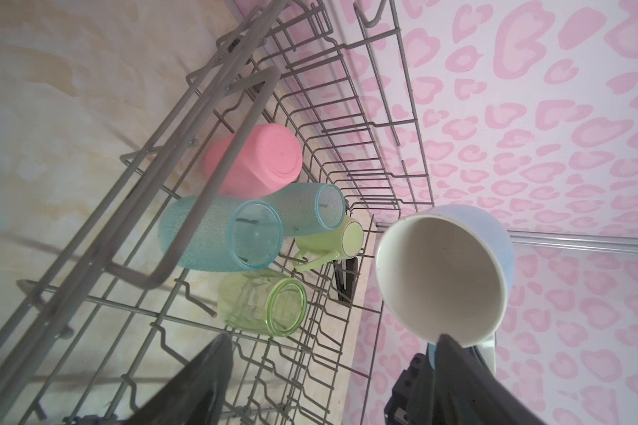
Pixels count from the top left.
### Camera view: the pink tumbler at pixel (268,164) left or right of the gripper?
left

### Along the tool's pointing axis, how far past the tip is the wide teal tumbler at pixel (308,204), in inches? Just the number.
8.3

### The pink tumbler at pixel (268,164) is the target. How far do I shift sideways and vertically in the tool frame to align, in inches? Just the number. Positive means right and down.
-2.3, -0.9

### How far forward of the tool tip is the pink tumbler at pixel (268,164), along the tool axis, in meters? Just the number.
0.167

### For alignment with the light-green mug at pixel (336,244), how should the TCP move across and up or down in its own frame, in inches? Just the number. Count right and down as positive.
0.5, 4.6

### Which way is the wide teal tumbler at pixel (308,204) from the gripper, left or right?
left

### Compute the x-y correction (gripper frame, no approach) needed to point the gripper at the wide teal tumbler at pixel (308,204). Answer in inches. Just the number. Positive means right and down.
-1.0, 1.5

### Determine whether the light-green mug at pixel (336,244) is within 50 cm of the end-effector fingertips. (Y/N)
Y

